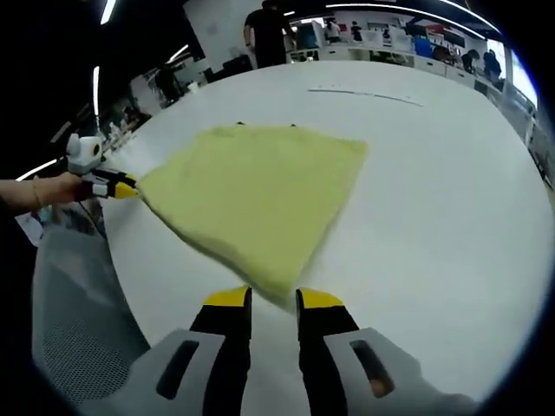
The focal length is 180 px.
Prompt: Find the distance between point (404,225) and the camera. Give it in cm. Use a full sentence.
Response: The distance from the camera to point (404,225) is 13.2cm.

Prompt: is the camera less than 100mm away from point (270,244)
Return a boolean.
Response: false

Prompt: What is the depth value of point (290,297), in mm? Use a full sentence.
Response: Relative to the camera, point (290,297) sits at a depth of 128mm.

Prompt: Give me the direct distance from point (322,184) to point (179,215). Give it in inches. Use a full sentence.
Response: The segment joining point (322,184) and point (179,215) has a length of 7.0in.

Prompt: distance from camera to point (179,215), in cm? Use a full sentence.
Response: Point (179,215) appears at a camera distance of 21.7cm.

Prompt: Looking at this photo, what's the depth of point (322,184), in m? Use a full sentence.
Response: From the lens, point (322,184) is about 0.180m away.

